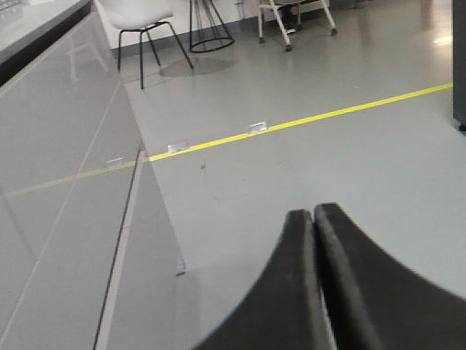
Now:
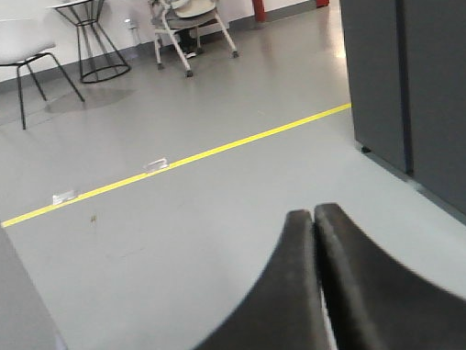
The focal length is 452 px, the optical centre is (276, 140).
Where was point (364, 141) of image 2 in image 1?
[463, 119]
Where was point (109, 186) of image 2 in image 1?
[216, 141]
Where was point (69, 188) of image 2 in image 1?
[181, 140]
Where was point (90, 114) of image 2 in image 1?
[197, 80]
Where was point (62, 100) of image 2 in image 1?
[174, 66]
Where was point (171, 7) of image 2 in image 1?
out of view
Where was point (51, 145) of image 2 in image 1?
[165, 104]
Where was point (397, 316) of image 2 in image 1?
on the gripper
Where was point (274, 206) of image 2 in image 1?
[366, 171]
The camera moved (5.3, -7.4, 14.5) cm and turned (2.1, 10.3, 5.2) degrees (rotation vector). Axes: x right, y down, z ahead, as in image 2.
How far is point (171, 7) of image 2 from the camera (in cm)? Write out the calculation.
In image 1: out of view, so can't triangulate
Estimated depth ≈ 347.0 cm
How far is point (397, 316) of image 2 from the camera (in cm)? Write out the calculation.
In image 1: it moves with the camera, so can't triangulate
Estimated depth ≈ 6.3 cm
